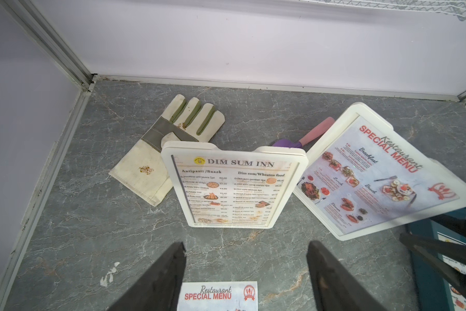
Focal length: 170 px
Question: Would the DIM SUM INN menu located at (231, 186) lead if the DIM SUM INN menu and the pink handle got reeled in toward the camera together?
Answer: Yes.

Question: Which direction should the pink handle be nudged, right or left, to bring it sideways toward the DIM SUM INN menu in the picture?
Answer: Left.

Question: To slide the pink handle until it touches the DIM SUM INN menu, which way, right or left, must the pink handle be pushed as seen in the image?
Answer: Left.

